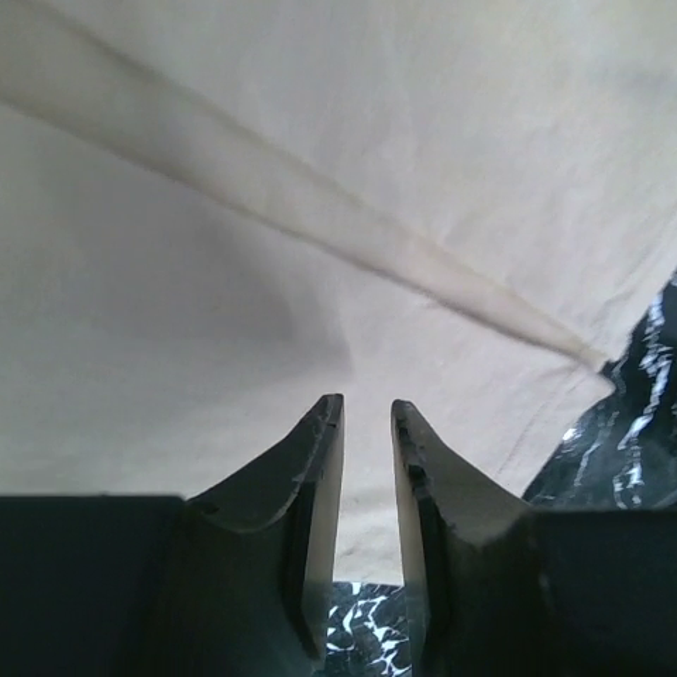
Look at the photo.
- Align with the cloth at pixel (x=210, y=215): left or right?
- Left
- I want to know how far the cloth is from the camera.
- 5.2 inches
